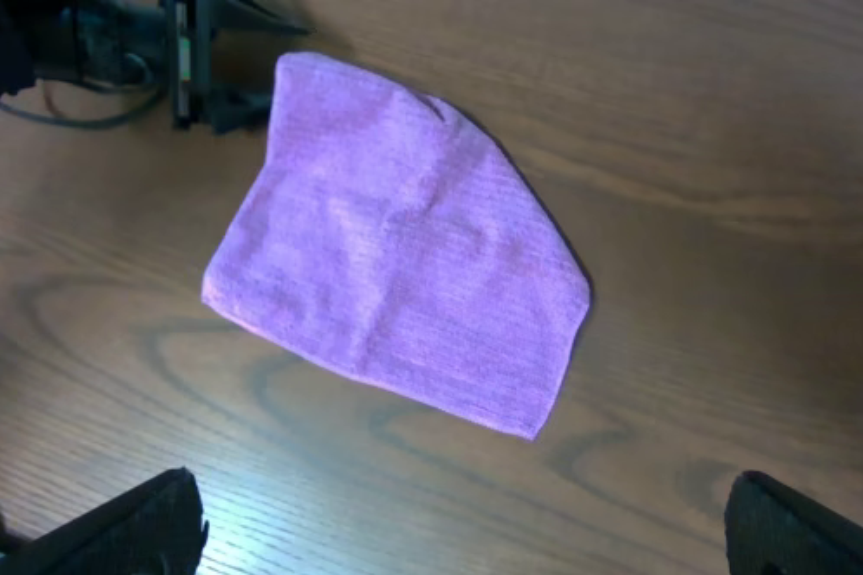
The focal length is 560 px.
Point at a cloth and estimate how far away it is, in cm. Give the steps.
Position in the image: (394, 265)
Edge pixels: (254, 187), (588, 306)
Apparent size = sqrt((588 - 254)**2 + (306 - 187)**2) = 355 px
True size ~ 28.0 cm
Distance from the camera = focal length * true size / apparent size = 560 * 28.0 / 355 = 44.2 cm
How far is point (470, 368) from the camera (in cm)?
41.9
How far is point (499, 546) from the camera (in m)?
0.39
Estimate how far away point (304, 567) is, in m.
0.39
